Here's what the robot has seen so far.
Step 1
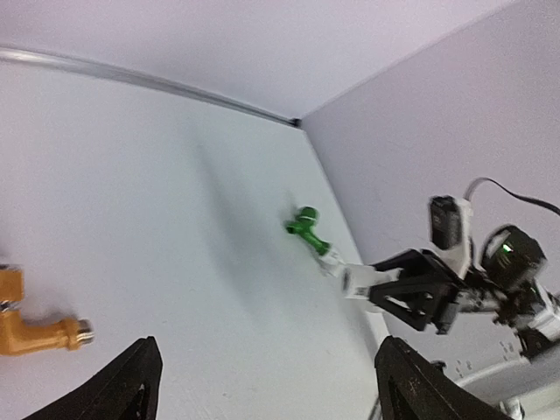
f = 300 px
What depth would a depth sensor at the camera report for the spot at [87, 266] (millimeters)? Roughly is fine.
Around 235mm.
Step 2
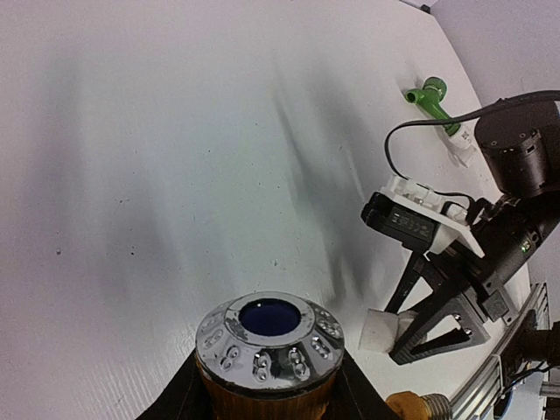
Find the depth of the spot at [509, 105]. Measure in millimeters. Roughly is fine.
Around 164mm.
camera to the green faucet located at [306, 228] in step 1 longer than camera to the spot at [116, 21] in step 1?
Yes.
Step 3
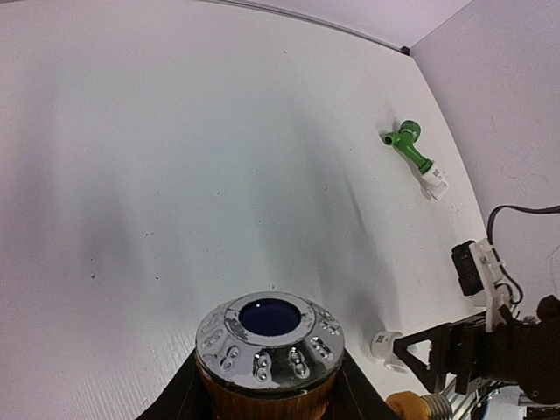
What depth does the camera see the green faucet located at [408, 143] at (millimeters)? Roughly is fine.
Around 463mm.
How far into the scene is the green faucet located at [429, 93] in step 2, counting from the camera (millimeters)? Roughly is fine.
Around 382mm.
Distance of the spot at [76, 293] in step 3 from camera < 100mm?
No.
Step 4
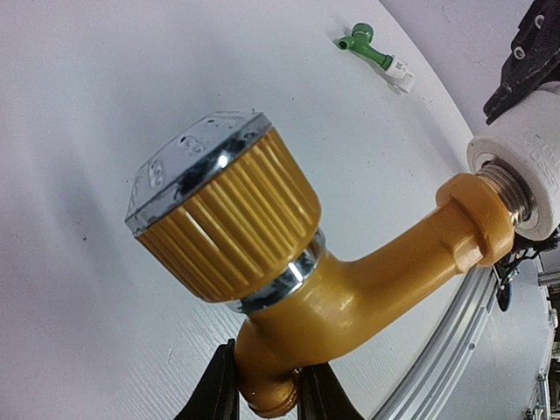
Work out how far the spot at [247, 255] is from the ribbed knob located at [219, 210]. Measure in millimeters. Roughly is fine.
Around 10mm.
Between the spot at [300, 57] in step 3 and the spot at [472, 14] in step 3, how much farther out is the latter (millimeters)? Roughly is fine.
Around 94mm.
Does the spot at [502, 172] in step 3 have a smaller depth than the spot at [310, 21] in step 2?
No.
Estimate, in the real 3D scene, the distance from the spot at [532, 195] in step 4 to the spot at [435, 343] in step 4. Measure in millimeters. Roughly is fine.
Around 379mm.
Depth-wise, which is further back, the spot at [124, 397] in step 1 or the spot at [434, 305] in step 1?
The spot at [434, 305] in step 1.
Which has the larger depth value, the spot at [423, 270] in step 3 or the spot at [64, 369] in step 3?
The spot at [423, 270] in step 3.
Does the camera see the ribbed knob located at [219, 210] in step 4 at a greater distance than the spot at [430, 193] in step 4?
No.
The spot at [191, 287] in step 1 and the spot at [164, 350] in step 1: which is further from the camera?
The spot at [191, 287] in step 1.
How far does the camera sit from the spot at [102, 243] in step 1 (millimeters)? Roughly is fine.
Around 257mm.
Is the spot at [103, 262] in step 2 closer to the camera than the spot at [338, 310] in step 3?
Yes.
